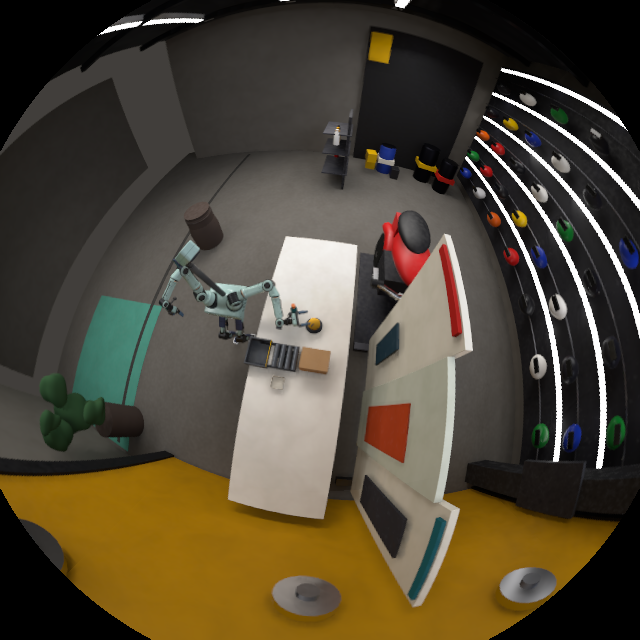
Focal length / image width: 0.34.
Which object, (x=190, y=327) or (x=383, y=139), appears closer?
(x=190, y=327)

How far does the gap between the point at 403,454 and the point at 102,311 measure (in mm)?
4833

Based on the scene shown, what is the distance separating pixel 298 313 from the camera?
5.660ft

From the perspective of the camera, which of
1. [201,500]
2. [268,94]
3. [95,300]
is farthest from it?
[268,94]

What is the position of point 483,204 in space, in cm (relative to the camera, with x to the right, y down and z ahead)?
(332.0, -234.5, 310.2)

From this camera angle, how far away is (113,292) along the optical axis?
275.7 cm

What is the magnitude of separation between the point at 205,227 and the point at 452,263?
10.267ft

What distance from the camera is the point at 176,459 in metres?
1.848

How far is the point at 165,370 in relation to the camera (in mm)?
2315

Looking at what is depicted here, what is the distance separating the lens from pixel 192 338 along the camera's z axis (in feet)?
8.224

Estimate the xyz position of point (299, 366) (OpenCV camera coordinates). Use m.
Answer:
(-0.146, 0.330, 1.518)

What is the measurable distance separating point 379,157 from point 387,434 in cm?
520.1

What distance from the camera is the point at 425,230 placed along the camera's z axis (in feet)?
6.058

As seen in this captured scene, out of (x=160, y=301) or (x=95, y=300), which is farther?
(x=95, y=300)

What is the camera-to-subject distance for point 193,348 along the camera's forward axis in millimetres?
2455

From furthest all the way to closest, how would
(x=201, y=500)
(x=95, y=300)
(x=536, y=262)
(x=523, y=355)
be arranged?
1. (x=95, y=300)
2. (x=523, y=355)
3. (x=536, y=262)
4. (x=201, y=500)

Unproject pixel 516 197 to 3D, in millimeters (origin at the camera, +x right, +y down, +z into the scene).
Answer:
(3245, -2023, 2128)

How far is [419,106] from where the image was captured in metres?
2.750

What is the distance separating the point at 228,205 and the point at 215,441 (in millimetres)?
3946

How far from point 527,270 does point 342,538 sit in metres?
3.885

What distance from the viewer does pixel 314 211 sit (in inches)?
136.25

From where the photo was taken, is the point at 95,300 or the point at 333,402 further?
the point at 95,300

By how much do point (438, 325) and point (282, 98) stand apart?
5816mm
